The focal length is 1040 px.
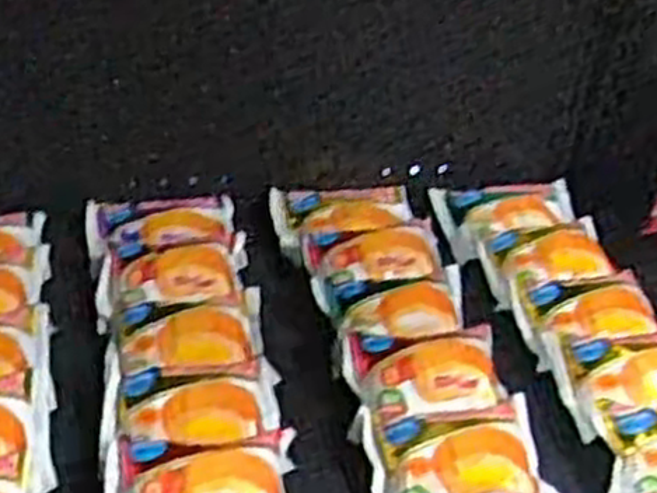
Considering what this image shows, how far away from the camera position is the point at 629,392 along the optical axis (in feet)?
2.150

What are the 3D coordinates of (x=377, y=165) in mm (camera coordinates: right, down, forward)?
(39, -64, 840)

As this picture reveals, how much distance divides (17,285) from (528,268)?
1.164ft

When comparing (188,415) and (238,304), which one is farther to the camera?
(238,304)

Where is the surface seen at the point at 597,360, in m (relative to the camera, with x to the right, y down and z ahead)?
(0.167, 0.072, 0.672)

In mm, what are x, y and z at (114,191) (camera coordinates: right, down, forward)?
(-164, -43, 789)

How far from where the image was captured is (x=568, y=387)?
2.204 feet

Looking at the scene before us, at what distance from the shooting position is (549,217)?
81.9 cm

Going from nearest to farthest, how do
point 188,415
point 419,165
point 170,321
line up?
1. point 188,415
2. point 170,321
3. point 419,165

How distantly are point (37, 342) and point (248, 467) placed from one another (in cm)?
16.9

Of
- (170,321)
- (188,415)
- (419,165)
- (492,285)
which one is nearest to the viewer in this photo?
(188,415)

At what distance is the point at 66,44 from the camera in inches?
30.13

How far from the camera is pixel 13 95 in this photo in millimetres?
761

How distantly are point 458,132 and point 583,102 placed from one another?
97 millimetres

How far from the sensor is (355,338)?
66.3cm

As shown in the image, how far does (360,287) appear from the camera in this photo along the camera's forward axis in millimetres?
695

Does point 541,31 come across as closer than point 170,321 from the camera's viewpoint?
No

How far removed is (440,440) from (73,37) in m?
0.407

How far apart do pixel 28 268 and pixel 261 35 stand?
0.813 ft

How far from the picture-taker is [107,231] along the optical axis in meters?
0.759

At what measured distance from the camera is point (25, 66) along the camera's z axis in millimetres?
760

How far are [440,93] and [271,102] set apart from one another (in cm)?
13.8

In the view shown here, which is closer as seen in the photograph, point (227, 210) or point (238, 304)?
point (238, 304)
